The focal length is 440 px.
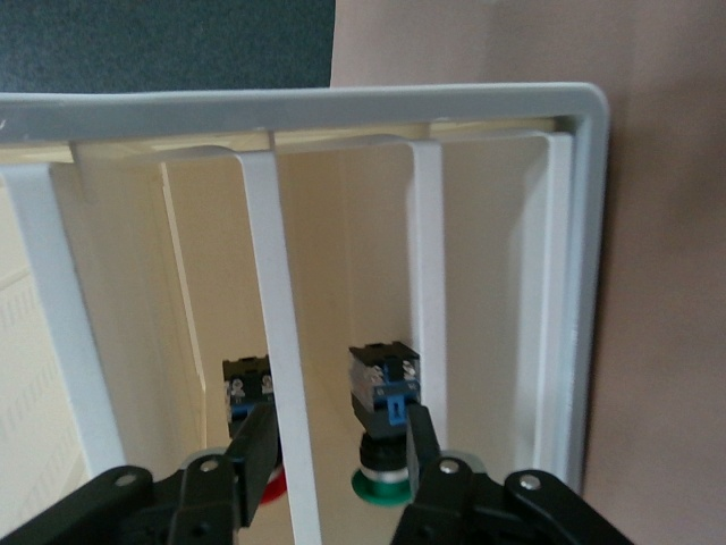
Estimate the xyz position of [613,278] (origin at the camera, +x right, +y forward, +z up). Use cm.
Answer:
(11.9, 21.1, -0.1)

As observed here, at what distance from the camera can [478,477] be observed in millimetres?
119

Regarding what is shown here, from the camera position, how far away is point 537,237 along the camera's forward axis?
8.73 inches

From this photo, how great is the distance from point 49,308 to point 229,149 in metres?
0.076

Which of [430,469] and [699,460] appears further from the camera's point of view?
[699,460]

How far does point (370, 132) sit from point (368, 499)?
18.1cm

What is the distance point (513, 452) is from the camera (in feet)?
0.867

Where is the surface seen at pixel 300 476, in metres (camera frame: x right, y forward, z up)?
(-0.029, 0.189, -0.086)

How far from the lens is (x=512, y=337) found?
0.826 feet

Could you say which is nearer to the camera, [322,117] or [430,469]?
[430,469]

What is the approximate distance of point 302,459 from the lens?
18.7 centimetres

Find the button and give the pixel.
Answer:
(251, 396)

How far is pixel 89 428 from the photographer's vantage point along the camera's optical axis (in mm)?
144

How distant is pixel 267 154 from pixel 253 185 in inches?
0.45

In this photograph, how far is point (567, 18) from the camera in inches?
8.61

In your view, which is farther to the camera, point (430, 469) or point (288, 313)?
point (288, 313)

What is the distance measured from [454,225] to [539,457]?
0.139 metres

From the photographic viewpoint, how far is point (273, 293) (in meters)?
0.162
